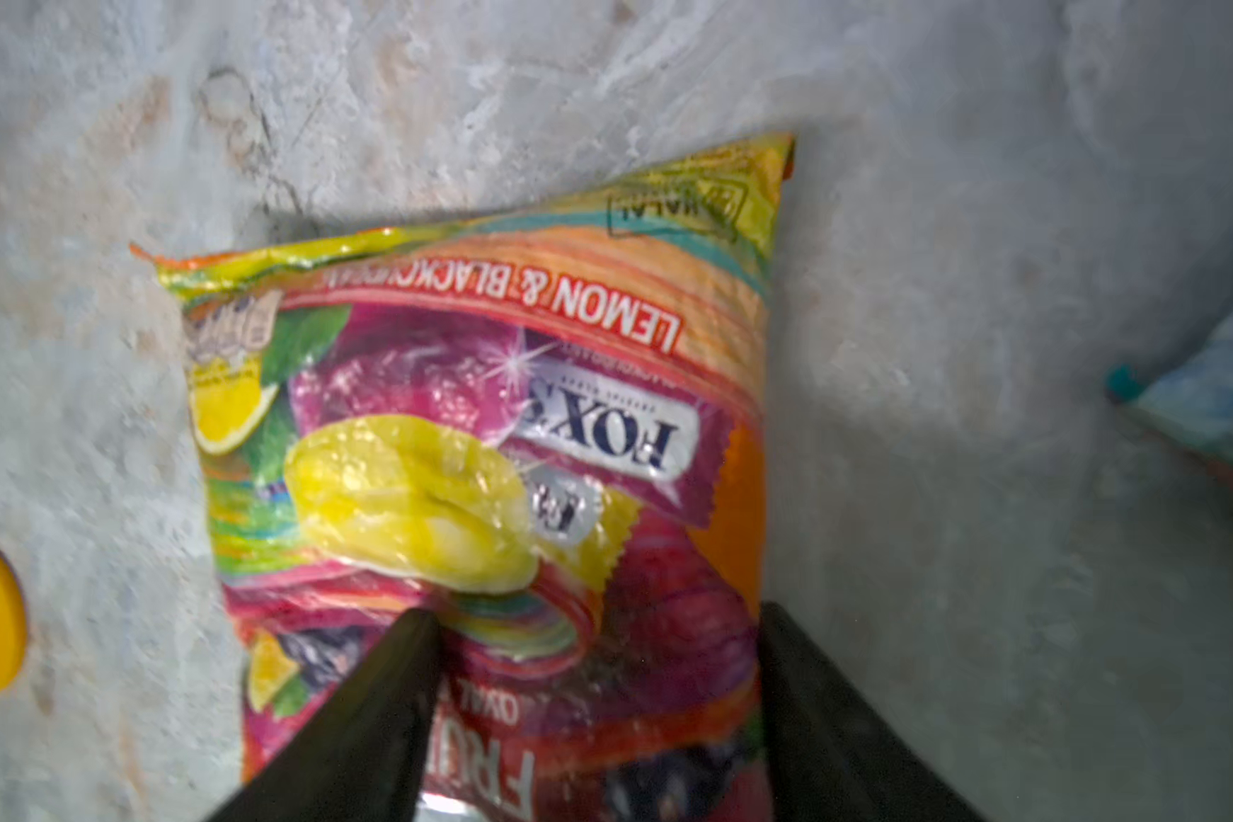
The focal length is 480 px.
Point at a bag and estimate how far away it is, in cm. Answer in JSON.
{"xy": [475, 399], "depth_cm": 7.8}
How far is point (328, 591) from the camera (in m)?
0.089
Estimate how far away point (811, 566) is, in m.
0.097
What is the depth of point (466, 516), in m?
0.078
